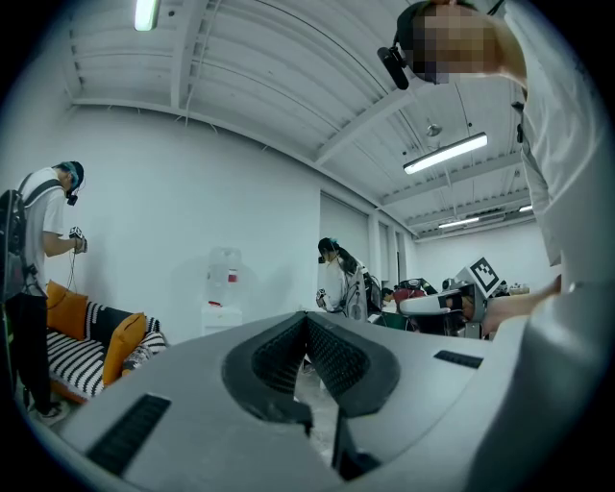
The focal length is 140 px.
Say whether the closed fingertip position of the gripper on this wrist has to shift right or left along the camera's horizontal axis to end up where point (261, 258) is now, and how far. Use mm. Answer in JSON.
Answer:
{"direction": "left", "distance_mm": 437}

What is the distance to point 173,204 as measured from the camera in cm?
101.8

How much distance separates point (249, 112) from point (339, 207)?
2001 mm

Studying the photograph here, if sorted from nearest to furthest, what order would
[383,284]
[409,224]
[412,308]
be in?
[412,308] < [383,284] < [409,224]

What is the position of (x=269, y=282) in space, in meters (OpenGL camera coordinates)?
(-0.353, -0.429, -1.429)

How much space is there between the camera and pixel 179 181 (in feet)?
3.477

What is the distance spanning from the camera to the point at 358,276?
42.66 inches

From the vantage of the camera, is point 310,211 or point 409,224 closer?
point 310,211

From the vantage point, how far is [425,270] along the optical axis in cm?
391.4

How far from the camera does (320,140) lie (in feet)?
5.510

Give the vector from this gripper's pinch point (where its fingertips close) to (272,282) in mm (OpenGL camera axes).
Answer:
(-335, -370, -1338)

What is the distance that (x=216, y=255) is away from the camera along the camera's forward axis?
0.981 metres

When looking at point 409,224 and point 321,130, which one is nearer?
point 321,130

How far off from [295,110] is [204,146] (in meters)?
1.080

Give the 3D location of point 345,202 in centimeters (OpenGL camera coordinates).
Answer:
(79.2, 74.8, -264.2)

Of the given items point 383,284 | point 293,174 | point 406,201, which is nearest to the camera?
point 293,174

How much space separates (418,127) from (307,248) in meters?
2.061

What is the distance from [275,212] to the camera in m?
1.610

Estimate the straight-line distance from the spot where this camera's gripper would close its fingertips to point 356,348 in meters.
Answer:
0.058

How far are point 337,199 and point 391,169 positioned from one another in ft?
3.491

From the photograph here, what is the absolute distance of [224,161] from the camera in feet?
4.415

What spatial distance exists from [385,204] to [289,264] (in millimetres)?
2518

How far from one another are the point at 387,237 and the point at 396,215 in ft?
2.065

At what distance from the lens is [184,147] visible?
109.5cm

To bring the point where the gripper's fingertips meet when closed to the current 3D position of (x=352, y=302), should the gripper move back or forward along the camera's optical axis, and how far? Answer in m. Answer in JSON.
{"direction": "forward", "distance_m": 0.917}

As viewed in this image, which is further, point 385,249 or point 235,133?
point 385,249

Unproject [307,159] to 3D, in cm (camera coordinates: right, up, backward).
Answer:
(5.5, 109.5, -178.6)
